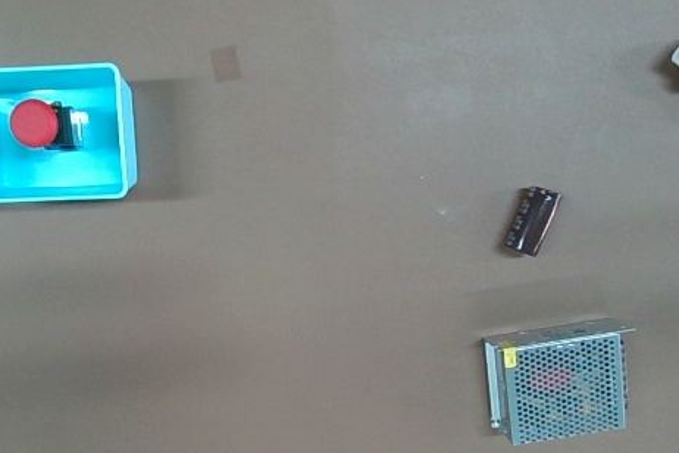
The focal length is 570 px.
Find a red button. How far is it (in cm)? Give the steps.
Location: (36, 125)
Endpoints: (34, 99), (34, 147)
Apparent size = 147 − 99 = 48 px
Physical size ≈ 3.8 cm
Depth = focal length × physical size ÷ apparent size = 570 × 3.8 ÷ 48 = 45.1 cm
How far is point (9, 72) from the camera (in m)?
0.460
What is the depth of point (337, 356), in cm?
56.9
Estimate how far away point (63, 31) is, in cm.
51.7
